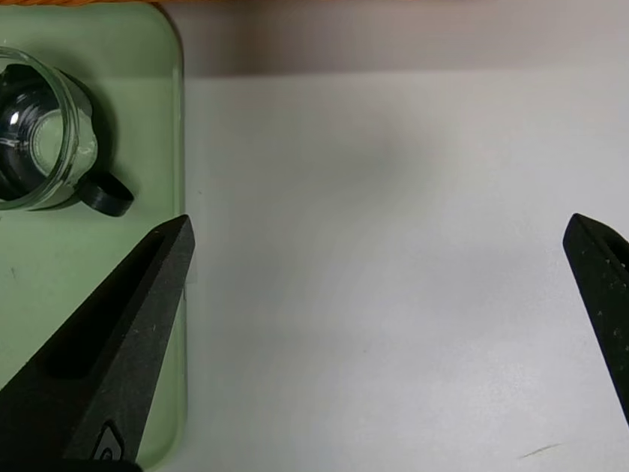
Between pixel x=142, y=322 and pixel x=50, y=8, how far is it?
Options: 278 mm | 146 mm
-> 278 mm
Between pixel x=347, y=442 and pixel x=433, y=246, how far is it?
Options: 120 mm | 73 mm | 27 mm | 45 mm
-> 120 mm
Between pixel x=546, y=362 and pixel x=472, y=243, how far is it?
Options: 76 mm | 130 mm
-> 76 mm
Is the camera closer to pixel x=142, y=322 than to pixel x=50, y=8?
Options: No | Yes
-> Yes
